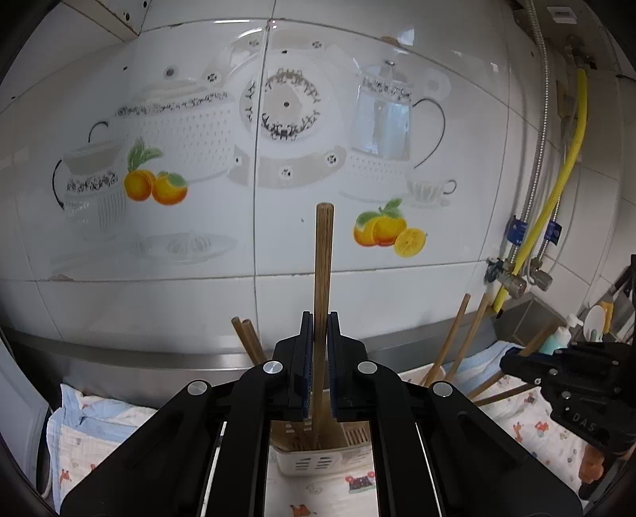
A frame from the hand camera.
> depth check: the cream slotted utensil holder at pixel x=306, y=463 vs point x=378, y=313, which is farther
point x=378, y=313
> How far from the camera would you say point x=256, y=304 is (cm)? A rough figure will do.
approx. 26 cm
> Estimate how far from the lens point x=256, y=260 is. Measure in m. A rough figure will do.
approx. 0.23 m
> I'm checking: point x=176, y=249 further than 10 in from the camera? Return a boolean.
false
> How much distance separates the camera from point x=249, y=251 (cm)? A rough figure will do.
approx. 23 cm
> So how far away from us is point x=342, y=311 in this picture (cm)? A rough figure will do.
approx. 29 cm
